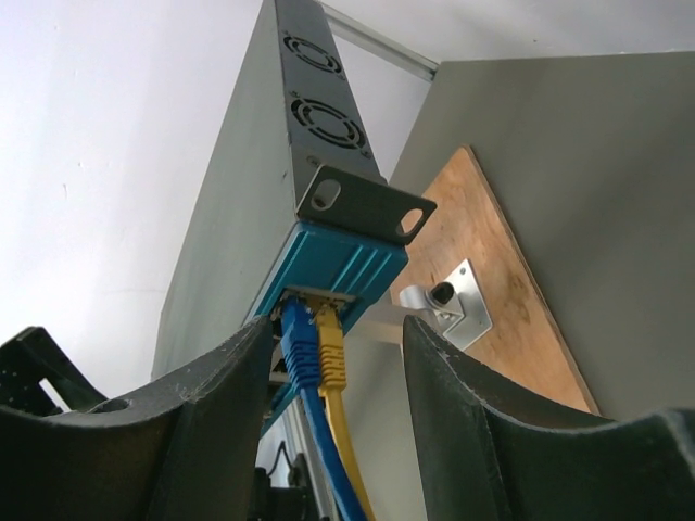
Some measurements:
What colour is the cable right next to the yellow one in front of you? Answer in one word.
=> Blue
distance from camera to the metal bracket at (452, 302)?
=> 48.8 cm
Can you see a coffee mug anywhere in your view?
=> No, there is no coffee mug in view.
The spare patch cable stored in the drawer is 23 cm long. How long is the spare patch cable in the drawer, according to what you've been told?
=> 23 cm
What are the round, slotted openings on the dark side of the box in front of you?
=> Fan vents
